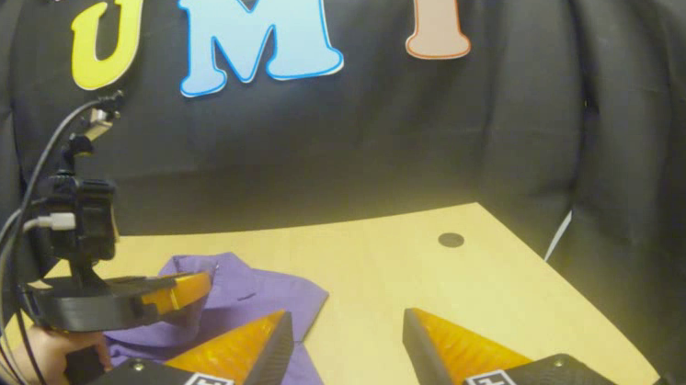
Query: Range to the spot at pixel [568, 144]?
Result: about 52.6 cm
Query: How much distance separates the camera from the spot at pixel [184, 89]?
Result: about 53.5 cm
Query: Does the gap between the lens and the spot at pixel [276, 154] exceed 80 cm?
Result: no
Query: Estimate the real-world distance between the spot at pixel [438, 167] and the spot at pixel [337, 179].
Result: about 22.5 cm
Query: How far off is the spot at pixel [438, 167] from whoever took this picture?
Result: about 63.0 cm
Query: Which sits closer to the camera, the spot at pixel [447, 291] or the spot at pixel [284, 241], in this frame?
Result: the spot at pixel [447, 291]
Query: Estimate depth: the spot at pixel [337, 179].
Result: about 62.5 cm
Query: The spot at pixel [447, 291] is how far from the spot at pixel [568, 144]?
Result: about 48.0 cm
